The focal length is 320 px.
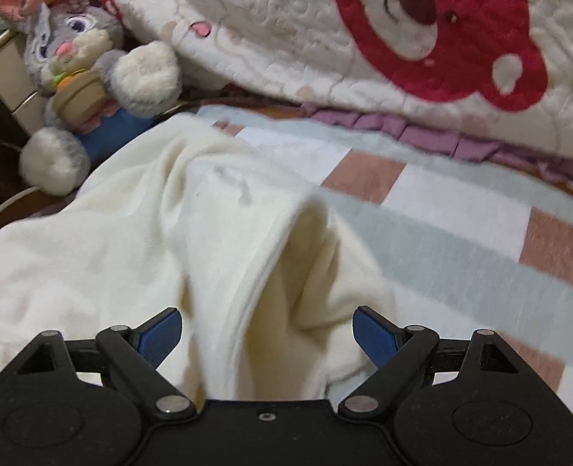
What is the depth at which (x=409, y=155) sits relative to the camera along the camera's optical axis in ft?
1.022

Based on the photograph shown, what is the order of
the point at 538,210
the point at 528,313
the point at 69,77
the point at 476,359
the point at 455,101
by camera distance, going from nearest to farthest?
the point at 476,359 → the point at 528,313 → the point at 538,210 → the point at 455,101 → the point at 69,77

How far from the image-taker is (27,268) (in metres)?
0.197

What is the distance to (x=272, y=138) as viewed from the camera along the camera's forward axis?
1.309 feet

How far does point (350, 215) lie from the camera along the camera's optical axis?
0.282 metres

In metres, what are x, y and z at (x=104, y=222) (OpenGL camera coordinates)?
(-0.145, 0.009, -0.227)

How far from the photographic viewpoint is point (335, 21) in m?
0.303

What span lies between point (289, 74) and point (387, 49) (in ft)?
0.507

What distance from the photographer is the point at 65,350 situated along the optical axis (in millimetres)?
66

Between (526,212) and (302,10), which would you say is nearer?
(526,212)

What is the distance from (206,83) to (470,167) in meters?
0.432

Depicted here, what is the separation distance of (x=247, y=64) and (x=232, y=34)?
5.6 cm

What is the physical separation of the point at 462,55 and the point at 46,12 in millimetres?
610

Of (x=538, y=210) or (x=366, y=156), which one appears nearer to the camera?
(x=538, y=210)

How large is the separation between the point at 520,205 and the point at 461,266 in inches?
3.72

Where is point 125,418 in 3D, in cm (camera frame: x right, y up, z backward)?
(-3.0, -3.5, -4.7)

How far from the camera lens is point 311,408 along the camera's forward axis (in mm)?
57

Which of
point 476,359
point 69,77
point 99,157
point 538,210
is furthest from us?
point 99,157

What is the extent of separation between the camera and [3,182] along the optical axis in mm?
345

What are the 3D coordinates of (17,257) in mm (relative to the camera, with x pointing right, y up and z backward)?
(-225, -19, -197)

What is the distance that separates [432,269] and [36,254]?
318 millimetres

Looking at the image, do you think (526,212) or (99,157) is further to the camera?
(99,157)

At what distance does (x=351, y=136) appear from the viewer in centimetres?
35.6
